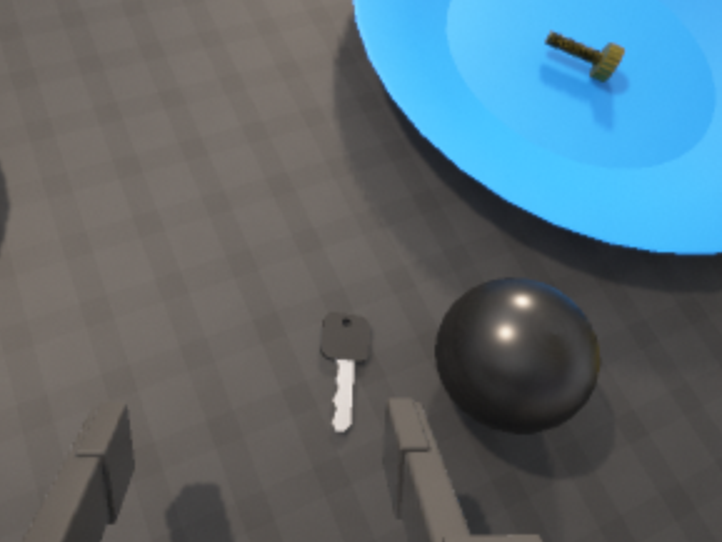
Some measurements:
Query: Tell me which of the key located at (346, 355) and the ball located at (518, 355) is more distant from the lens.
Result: the key
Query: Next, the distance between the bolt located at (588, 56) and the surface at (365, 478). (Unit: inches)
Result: 9.7 inches
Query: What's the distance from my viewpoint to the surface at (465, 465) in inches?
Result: 9.3 inches
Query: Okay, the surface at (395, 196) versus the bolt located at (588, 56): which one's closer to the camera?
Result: the surface at (395, 196)
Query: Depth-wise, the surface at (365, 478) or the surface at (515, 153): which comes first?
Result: the surface at (365, 478)
